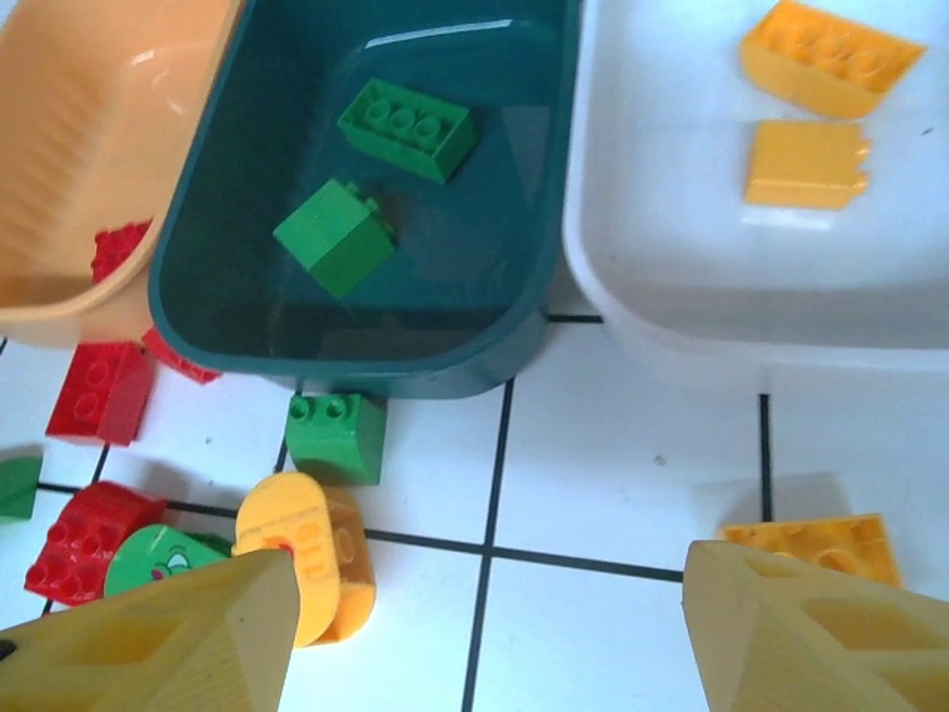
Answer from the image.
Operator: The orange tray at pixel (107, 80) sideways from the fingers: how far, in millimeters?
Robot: Left by 247 mm.
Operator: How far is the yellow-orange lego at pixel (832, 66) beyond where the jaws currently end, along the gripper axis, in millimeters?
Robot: ~206 mm.
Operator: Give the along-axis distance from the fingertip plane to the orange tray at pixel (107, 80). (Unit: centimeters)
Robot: ~35.9 cm.
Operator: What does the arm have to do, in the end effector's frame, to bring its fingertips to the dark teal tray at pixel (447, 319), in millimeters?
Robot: Left by 15 mm, down by 29 mm, forward by 178 mm.
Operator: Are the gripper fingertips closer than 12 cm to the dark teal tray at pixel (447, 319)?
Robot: No.
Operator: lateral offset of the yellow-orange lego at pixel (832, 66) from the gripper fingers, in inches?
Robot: Right by 5.8 in.
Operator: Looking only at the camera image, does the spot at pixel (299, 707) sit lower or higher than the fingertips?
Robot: Lower.
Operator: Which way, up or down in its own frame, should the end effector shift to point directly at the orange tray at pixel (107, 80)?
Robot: Up.
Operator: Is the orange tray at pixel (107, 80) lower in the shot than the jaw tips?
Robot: No.
